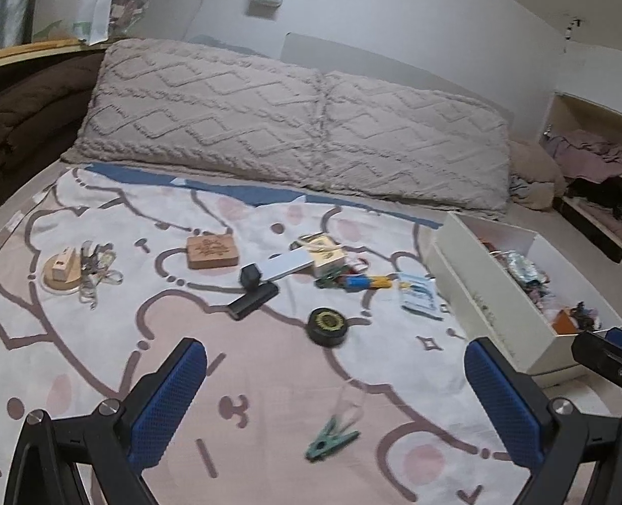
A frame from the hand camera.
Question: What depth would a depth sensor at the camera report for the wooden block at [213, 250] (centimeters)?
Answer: 43.9cm

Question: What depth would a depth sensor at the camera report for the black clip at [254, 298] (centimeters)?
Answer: 38.5cm

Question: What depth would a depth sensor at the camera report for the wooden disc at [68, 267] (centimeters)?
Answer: 30.6cm

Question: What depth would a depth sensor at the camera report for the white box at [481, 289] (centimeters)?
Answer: 39.5cm

